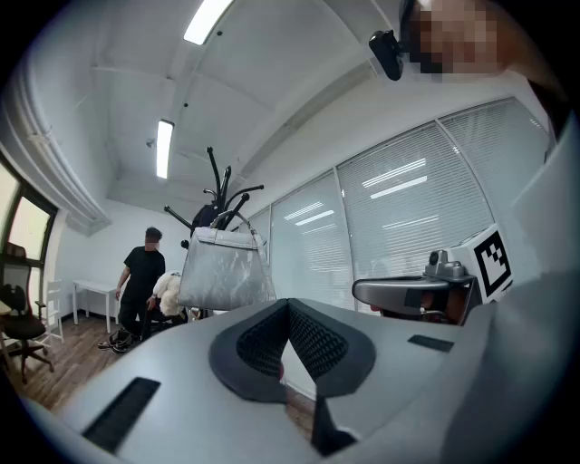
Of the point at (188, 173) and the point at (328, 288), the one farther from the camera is the point at (188, 173).
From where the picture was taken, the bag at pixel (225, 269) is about 0.3 metres away.
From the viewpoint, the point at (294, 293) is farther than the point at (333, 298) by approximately 0.3 metres.
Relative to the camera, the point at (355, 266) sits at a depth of 1.1 metres.
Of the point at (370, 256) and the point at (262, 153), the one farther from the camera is the point at (262, 153).
